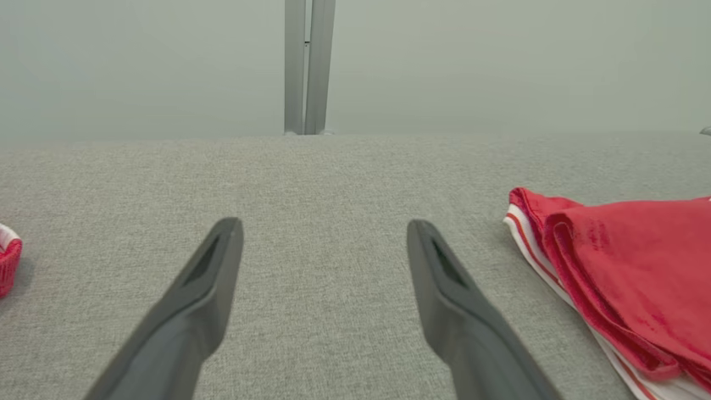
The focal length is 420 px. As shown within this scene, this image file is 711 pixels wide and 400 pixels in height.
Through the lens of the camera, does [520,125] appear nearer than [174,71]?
No

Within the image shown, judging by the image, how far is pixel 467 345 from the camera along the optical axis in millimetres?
78

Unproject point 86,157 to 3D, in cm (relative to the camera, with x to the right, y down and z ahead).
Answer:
(-24.5, -4.0, 35.2)

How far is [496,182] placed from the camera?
37.3cm

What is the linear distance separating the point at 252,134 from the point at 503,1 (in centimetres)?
49.6

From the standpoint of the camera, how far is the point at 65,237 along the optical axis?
250mm

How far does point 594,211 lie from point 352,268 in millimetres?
144

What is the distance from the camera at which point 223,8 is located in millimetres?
620

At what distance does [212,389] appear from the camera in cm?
18.2

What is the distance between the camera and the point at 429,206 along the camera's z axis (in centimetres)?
32.7

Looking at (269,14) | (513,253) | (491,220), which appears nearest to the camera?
(513,253)

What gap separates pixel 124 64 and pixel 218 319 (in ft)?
2.222

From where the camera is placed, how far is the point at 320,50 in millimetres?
700

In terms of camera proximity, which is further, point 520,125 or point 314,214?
point 520,125

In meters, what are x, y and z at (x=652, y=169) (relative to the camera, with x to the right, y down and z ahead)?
(0.304, -0.032, 0.449)

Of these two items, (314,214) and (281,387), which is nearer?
(281,387)

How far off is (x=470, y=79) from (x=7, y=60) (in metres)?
0.780

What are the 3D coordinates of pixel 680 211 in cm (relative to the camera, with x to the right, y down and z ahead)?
(20.0, 0.7, 27.0)

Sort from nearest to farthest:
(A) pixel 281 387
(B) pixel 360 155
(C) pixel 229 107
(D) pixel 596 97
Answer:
1. (A) pixel 281 387
2. (B) pixel 360 155
3. (C) pixel 229 107
4. (D) pixel 596 97

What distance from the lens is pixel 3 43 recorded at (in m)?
0.552

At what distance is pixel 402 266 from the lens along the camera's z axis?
26.4 cm

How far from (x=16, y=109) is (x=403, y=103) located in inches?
26.12

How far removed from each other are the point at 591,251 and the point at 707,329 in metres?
0.064
